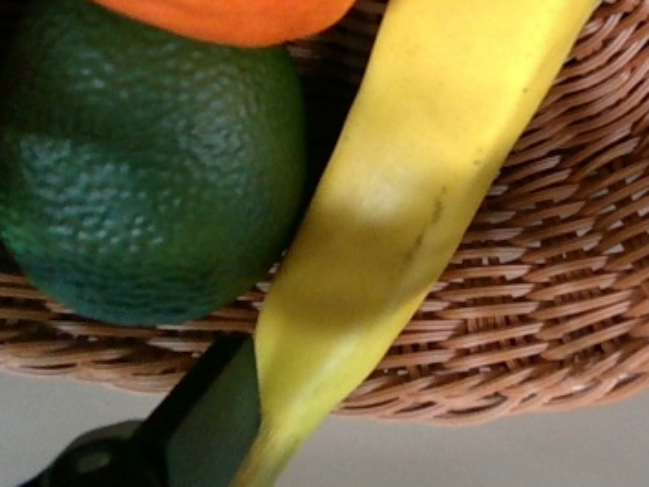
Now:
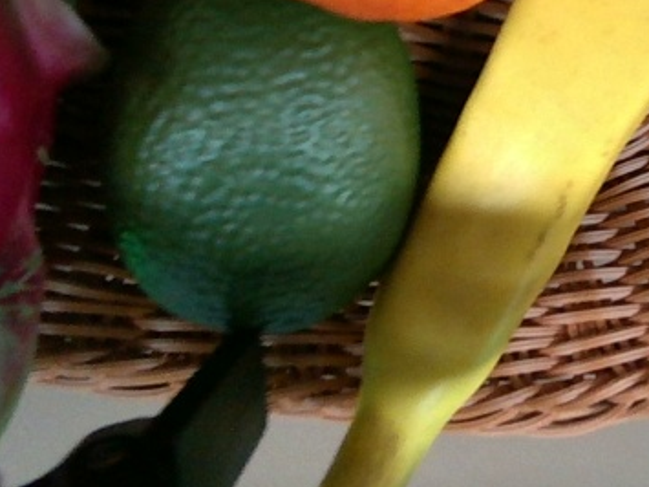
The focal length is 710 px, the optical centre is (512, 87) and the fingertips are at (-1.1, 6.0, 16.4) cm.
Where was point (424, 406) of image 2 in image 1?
[301, 399]
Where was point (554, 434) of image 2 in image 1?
[449, 424]
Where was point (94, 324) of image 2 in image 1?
[7, 307]
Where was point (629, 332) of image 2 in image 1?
[526, 328]
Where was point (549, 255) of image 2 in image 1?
[435, 255]
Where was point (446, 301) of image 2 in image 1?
[325, 302]
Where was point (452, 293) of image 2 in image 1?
[331, 294]
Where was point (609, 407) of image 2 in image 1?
[502, 399]
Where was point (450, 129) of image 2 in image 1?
[338, 132]
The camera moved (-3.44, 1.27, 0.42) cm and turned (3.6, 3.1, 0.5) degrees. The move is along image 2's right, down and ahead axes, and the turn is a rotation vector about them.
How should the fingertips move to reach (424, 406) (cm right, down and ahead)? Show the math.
Same point in image 1: (301, 399)
Lens distortion: small
With the camera's turn undone = (301, 399) rotated by (-3.6, -3.1, -0.5) degrees = (254, 462)
Shift in x = 254 − 424 = -170 px
Pixels from centre = 254 − 512 = -258 px
Depth = (focal length × move right − pixels from centre × move ahead) / shift = (710 × (-3.44) − (-258) × 0.42) / (-170) = (-2442.4 − (-108.36)) / (-170) = -2334.04 / (-170) = 13.7 cm
Right of the camera = (x − centre x) × depth / focal length = (424 − 512) × 13.7 / 710 = -1.7 cm
Down from the camera = (y − centre y) × depth / focal length = (406 − 87) × 13.7 / 710 = 6.2 cm
Offset = (right, down, depth) − fingertips = (-1.7, 6.2, 13.7) − (-1.1, 6.0, 16.4) = (-0.6, 0.2, -2.7) cm
If I closed now, would that point be between the fingertips? maybe
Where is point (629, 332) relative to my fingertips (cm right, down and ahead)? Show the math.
Same point in image 1: (526, 328)
Lens distortion: small
With the camera's turn undone = (526, 328) rotated by (-3.6, -3.1, -0.5) degrees = (490, 379)
Shift in x = 490 − 629 = -139 px
Pixels from centre = 490 − 512 = -22 px
Depth = (focal length × move right − pixels from centre × move ahead) / shift = (710 × (-3.44) − (-22) × 0.42) / (-139) = (-2442.4 − (-9.24)) / (-139) = -2433.16 / (-139) = 17.5 cm
Right of the camera = (x − centre x) × depth / focal length = (629 − 512) × 17.5 / 710 = 2.9 cm
Down from the camera = (y − centre y) × depth / focal length = (332 − 87) × 17.5 / 710 = 6.0 cm
Offset = (right, down, depth) − fingertips = (2.9, 6.0, 17.5) − (-1.1, 6.0, 16.4) = (4.0, 0.0, 1.1) cm
If I closed now, would that point be between the fingertips? maybe
